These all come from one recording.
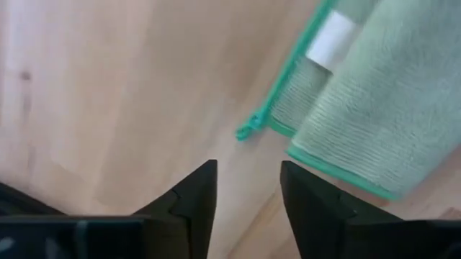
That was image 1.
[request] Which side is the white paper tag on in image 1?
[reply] right
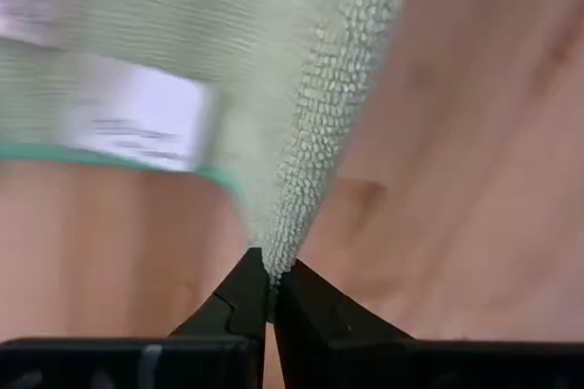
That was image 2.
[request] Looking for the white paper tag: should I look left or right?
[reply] left
